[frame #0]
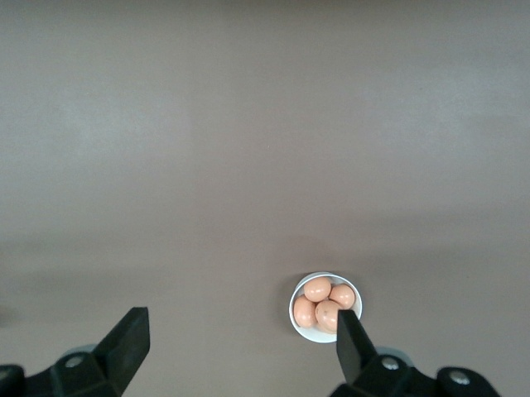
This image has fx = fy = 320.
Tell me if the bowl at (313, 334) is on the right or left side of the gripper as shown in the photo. right
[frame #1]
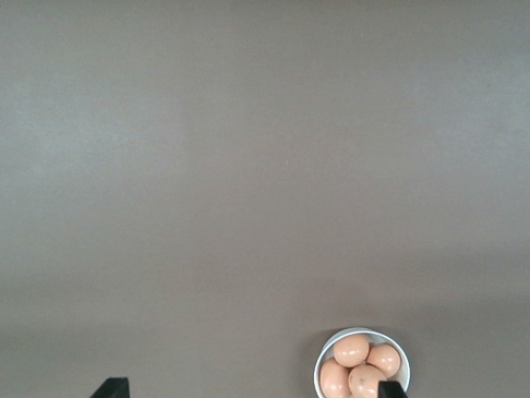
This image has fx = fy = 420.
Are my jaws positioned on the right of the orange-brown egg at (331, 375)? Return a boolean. false
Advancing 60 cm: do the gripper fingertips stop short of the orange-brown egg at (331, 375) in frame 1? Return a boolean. false
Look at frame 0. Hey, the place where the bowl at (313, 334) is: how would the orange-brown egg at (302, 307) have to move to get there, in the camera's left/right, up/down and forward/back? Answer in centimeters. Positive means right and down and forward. (+1.8, +4.6, +0.5)
